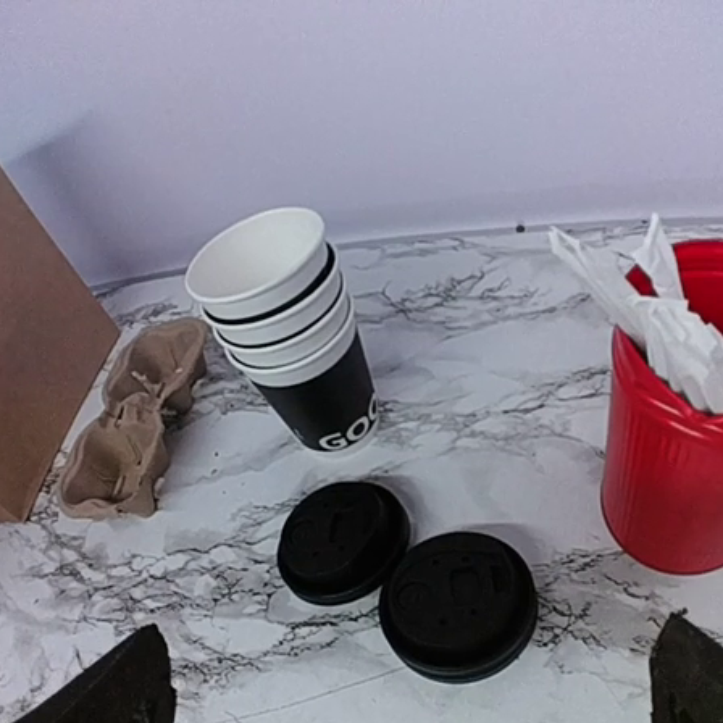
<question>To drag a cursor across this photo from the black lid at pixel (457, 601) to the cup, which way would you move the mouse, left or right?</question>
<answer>left</answer>
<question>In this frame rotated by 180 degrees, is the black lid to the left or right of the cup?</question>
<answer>left</answer>
